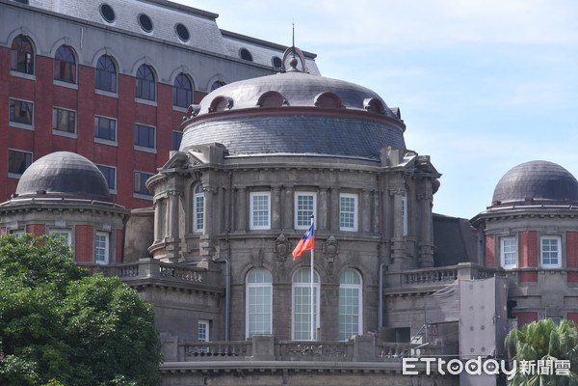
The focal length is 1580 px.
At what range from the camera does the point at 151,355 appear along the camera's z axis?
7406cm

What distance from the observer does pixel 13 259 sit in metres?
75.0

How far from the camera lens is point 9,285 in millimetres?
71000

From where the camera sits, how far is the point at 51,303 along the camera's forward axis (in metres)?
71.2

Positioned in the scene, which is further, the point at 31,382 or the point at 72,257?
the point at 72,257

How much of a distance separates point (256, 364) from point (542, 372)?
14329mm

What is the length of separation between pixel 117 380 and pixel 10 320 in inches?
215

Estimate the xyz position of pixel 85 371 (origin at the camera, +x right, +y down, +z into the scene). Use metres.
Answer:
(-9.04, 7.89, 70.31)

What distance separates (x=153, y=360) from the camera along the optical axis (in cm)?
7419

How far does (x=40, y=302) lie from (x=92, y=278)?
5.17 m

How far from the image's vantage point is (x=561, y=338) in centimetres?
7688

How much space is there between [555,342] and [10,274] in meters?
26.4

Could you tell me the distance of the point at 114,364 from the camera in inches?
2830

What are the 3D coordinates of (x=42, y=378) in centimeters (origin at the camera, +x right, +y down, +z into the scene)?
(-1058, 797, 6806)

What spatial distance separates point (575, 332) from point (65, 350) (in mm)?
25105

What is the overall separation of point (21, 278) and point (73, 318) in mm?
3205

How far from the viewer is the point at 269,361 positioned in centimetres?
7988

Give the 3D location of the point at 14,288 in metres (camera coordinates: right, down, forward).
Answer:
(-12.24, 4.24, 70.75)

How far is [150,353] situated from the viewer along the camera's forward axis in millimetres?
74125
